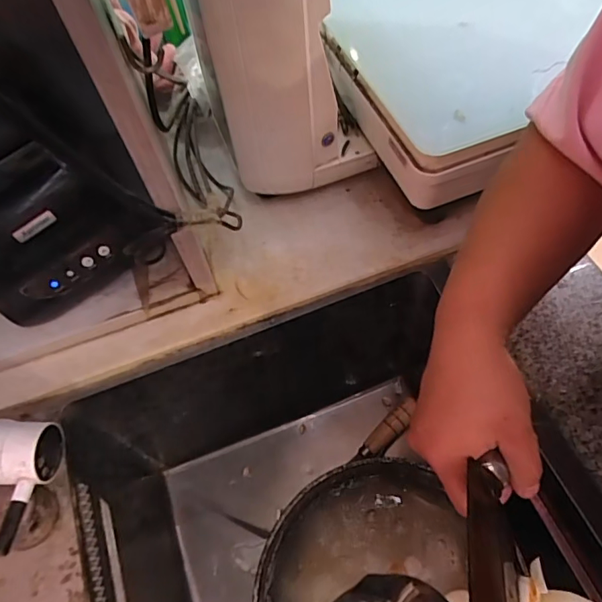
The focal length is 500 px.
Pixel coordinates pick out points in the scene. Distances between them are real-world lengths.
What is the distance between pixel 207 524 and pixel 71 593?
275 millimetres

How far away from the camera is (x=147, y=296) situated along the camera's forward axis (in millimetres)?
469

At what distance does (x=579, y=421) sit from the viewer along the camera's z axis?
401 mm

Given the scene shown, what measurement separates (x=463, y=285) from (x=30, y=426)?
316 mm

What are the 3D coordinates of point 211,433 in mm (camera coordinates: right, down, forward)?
(-111, 167, 624)

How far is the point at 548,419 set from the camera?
15.92 inches

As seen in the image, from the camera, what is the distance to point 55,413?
0.451 metres

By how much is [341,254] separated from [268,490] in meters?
0.338

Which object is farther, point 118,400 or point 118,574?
point 118,400

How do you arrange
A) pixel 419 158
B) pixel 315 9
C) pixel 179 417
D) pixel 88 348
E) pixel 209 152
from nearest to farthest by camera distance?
pixel 315 9
pixel 419 158
pixel 88 348
pixel 179 417
pixel 209 152

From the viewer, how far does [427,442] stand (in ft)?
0.991

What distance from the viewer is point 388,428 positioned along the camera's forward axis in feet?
2.048

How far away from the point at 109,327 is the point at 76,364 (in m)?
0.043

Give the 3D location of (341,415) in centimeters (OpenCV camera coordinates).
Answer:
(5.6, 15.6, 66.8)

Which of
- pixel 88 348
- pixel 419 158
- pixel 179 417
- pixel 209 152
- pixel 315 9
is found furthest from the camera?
pixel 209 152

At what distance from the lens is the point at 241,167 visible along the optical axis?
1.624 feet

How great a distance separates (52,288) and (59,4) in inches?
9.21

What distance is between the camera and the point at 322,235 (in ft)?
1.683

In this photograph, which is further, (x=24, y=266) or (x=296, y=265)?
(x=296, y=265)

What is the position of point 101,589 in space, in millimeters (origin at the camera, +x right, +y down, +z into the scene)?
(-156, 226, 387)

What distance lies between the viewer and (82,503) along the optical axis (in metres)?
0.415

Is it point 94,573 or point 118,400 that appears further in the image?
point 118,400

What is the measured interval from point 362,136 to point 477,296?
286 mm
